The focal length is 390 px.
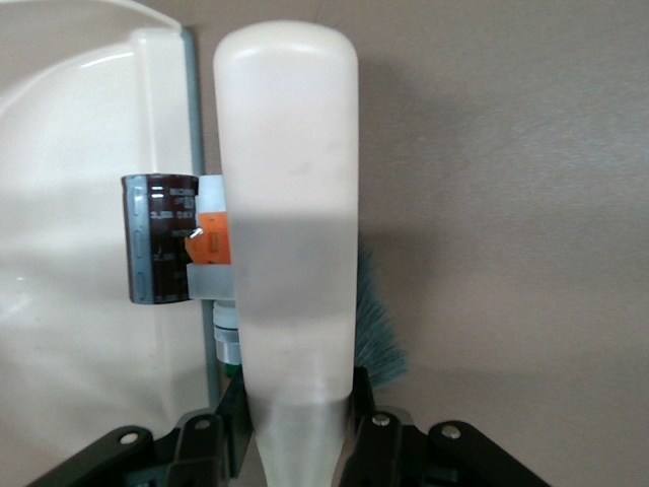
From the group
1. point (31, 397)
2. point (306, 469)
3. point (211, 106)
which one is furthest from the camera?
point (31, 397)

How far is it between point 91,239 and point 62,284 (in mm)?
31

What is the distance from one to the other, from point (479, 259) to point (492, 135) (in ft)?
0.157

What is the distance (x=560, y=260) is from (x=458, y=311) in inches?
1.67

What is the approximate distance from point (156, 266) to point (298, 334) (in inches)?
2.47

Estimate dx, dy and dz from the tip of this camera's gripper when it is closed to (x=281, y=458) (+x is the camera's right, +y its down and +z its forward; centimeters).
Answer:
(-0.5, 1.5, -2.7)

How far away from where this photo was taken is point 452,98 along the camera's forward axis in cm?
15.1

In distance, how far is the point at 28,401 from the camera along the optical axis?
0.698 feet

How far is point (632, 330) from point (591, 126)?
7.7 centimetres

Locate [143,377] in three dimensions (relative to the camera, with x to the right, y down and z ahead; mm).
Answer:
(-92, 66, 195)

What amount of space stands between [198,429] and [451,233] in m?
0.113

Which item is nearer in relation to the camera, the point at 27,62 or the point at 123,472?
the point at 123,472

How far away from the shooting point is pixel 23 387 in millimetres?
213

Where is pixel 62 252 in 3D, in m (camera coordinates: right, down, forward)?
(-0.135, 0.004, 0.198)

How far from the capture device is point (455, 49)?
149 mm

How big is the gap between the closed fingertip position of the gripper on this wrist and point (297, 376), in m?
0.040

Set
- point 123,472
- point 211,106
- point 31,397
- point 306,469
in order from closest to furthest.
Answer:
point 123,472 < point 306,469 < point 211,106 < point 31,397

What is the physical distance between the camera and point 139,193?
0.464 ft

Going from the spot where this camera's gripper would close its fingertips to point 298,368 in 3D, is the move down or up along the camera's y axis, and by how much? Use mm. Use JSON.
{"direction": "up", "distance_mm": 20}

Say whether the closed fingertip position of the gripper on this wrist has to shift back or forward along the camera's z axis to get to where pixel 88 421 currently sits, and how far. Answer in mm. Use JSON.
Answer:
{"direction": "forward", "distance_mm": 41}

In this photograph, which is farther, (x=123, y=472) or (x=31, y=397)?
(x=31, y=397)

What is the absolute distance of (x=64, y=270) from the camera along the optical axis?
0.653ft

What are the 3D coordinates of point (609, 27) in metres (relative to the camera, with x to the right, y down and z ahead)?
(0.100, -0.077, 0.137)

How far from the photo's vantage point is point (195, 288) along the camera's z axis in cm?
15.2

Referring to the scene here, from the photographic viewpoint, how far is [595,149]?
14.2 centimetres

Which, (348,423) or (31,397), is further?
(31,397)

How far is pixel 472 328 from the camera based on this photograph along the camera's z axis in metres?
0.157
